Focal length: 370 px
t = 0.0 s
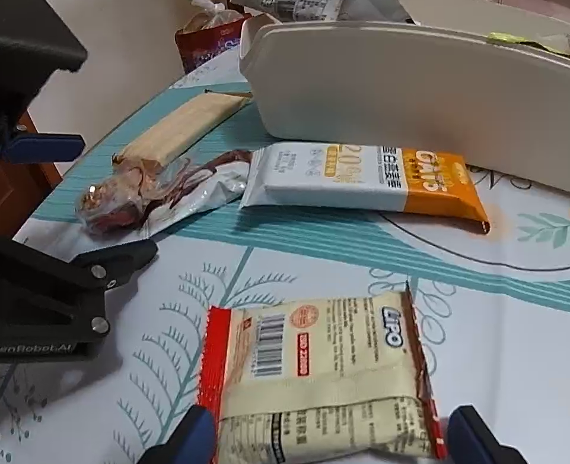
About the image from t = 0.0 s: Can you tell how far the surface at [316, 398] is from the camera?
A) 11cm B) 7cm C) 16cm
A) 11cm
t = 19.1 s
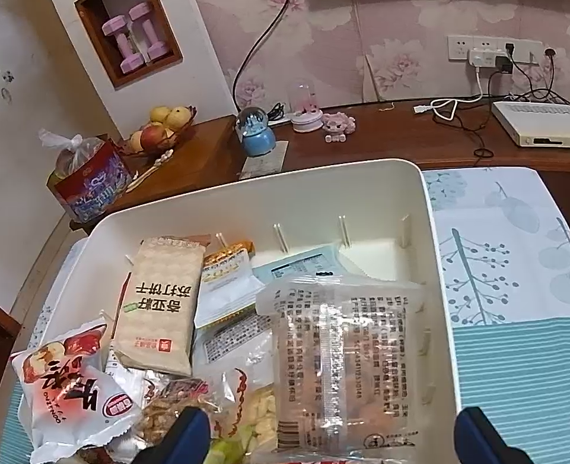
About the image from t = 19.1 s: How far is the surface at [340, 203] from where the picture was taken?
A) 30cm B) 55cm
A) 30cm
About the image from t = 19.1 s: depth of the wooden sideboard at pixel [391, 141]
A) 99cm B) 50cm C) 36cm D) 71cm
A) 99cm
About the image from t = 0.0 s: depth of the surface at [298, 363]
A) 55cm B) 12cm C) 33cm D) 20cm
B) 12cm
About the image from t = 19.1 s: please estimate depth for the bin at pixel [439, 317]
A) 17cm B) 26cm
A) 17cm
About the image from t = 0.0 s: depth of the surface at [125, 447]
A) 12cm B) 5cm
A) 12cm
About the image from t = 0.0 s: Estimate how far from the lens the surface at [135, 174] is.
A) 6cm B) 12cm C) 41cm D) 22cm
D) 22cm
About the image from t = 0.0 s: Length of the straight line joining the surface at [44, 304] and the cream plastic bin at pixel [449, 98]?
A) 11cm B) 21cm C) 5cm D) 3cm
B) 21cm
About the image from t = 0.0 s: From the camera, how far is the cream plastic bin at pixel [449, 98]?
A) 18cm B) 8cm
A) 18cm
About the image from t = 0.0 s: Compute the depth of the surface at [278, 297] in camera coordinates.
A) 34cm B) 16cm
B) 16cm
